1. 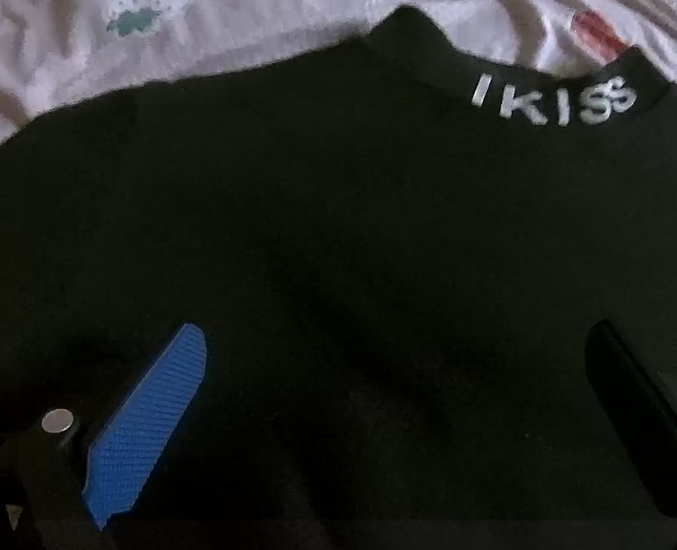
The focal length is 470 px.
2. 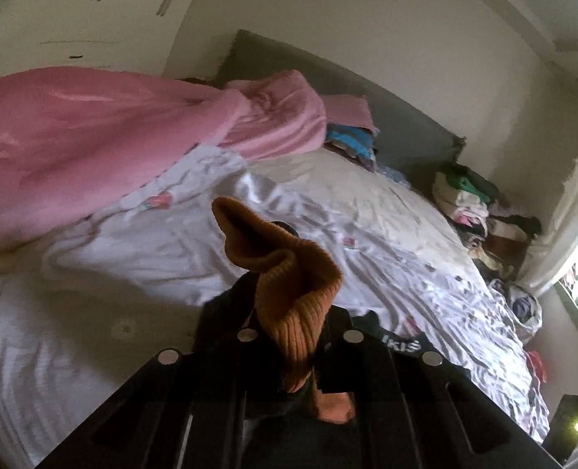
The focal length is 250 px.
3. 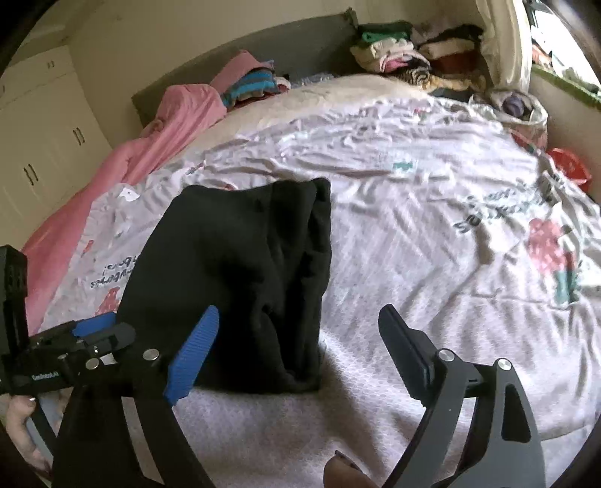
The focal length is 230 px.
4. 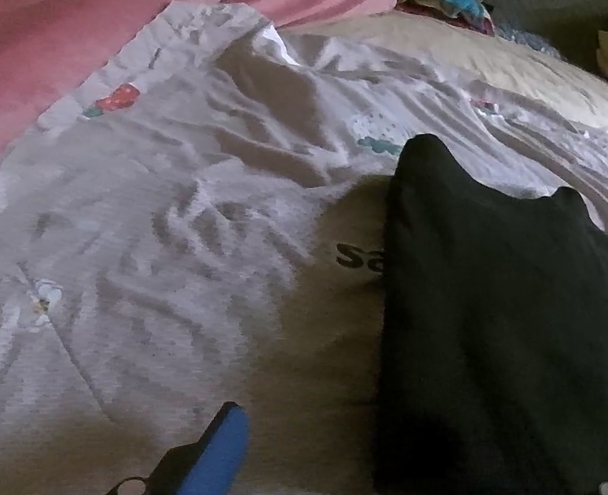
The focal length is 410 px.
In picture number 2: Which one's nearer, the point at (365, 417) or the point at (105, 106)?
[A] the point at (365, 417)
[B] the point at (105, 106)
A
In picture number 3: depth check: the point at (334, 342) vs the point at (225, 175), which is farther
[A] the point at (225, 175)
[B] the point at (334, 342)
A
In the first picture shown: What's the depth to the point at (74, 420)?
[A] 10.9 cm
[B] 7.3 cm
B
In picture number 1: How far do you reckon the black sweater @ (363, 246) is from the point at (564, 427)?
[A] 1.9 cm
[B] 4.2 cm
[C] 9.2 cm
C
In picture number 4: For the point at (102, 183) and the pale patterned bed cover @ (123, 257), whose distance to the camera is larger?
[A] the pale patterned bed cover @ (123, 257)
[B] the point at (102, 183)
B
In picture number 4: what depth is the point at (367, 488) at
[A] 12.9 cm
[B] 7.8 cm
A
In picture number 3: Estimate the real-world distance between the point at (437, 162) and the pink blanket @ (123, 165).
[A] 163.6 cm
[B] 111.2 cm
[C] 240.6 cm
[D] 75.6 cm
B
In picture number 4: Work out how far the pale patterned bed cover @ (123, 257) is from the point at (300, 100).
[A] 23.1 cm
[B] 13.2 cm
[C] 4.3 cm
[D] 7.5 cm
A
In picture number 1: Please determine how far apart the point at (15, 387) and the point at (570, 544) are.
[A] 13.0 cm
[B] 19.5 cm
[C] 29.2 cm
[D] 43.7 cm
B
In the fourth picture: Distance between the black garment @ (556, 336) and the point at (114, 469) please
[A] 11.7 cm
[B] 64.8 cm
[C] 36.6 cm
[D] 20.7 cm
D
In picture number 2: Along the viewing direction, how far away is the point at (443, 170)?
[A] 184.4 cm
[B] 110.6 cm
A
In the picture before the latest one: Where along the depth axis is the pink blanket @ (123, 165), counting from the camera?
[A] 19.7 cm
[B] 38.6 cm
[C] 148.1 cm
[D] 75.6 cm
D
